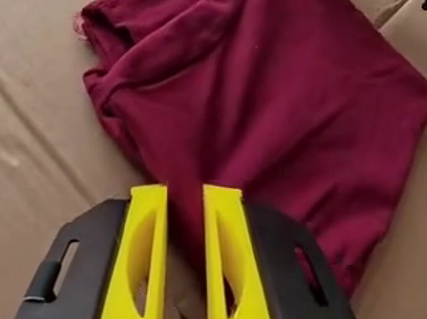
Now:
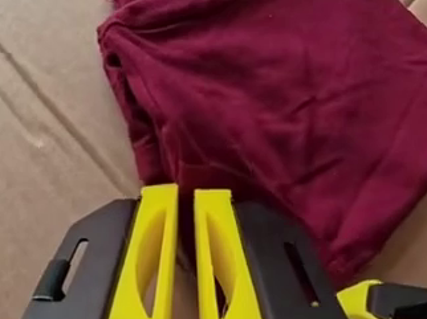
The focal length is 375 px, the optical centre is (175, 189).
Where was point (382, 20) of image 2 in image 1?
[353, 40]
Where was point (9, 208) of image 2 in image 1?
out of view
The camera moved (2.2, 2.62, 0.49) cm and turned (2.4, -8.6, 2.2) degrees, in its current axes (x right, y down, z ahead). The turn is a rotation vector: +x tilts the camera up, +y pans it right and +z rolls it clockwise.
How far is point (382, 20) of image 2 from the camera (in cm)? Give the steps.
Same point in image 1: (353, 40)
Lens distortion: too large to triangulate
Depth by eye ≈ 30.2 cm
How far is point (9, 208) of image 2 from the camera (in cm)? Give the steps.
Same point in image 1: out of view, so can't triangulate
Depth by eye ≈ 22.4 cm
